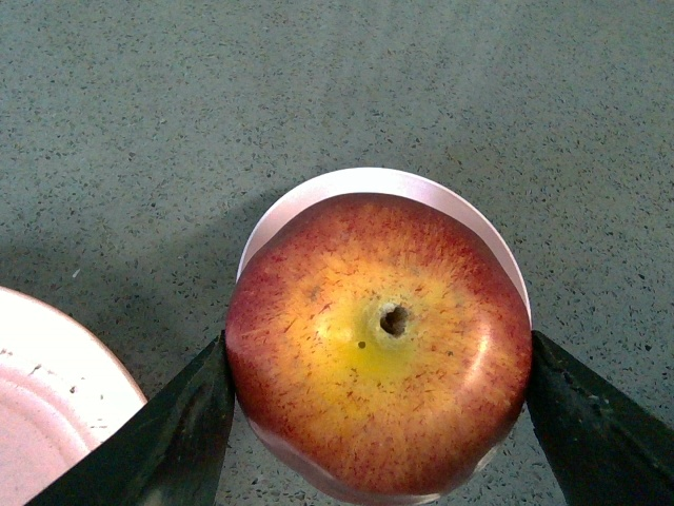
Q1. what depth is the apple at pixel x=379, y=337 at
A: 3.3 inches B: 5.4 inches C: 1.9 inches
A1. A

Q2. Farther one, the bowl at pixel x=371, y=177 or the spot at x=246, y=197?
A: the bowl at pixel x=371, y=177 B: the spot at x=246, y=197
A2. B

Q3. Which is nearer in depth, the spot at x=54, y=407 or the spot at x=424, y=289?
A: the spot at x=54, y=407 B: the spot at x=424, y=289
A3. B

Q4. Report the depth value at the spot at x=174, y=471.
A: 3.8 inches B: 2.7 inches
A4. B

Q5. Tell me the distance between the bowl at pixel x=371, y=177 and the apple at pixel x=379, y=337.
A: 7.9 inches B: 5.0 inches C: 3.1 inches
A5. B

